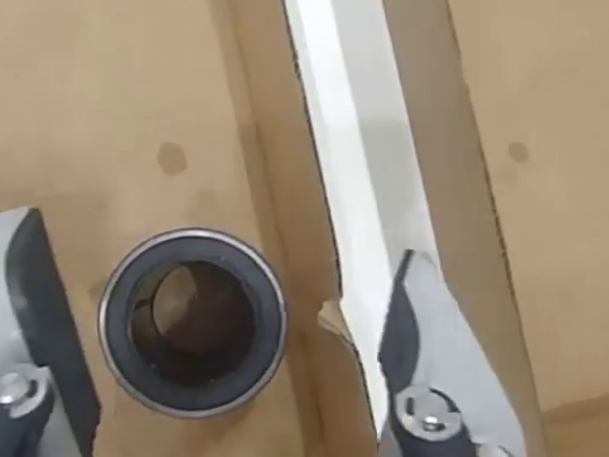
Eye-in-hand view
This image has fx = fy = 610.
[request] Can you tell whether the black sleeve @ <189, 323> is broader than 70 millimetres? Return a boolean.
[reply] false
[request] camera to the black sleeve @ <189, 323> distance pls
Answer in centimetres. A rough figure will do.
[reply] 23 centimetres
